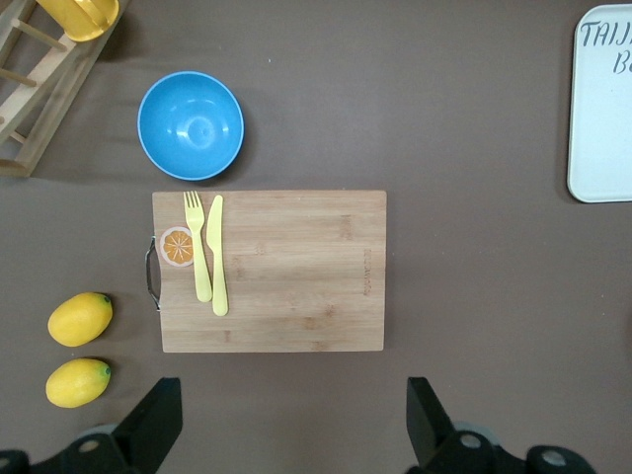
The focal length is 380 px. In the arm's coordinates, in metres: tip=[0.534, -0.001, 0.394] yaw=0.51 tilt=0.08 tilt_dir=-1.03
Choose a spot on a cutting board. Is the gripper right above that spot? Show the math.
Cutting board: at (306, 251)
Going straight down, the gripper lands at: (311, 239)
Error right in the image ≈ -0.006 m
Error up in the image ≈ -0.017 m
Image right, in the arm's axes = (cos(yaw), sin(yaw)) = (cos(0.51), sin(0.51)) = (0.873, 0.488)
Image up, in the arm's axes = (-sin(yaw), cos(yaw)) = (-0.488, 0.873)
Move = error right × image right + error up × image up = -0.006 × (0.873, 0.488) + (-0.017) × (-0.488, 0.873) = (0.003, -0.018) m
Target = tip + move = (0.534, -0.001) + (0.003, -0.018) = (0.537, -0.019) m
Length of the move = √(0.003² + (-0.018)²) = 0.018 m
Lined up (within 0.02 m)? 0.018 < 0.02, so yes
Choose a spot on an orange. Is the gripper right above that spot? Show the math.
Orange: at (176, 242)
Going straight down, the gripper lands at: (311, 239)
Error right in the image ≈ -0.192 m
Error up in the image ≈ -0.001 m
Image right, in the arm's axes = (cos(yaw), sin(yaw)) = (cos(0.51), sin(0.51)) = (0.873, 0.488)
Image up, in the arm's axes = (-sin(yaw), cos(yaw)) = (-0.488, 0.873)
Move = error right × image right + error up × image up = -0.192 × (0.873, 0.488) + (-0.001) × (-0.488, 0.873) = (-0.167, -0.095) m
Target = tip + move = (0.534, -0.001) + (-0.167, -0.095) = (0.367, -0.096) m
Length of the move = √((-0.167)² + (-0.095)²) = 0.192 m
Lined up (within 0.02 m)? 0.192 ≥ 0.02, so no
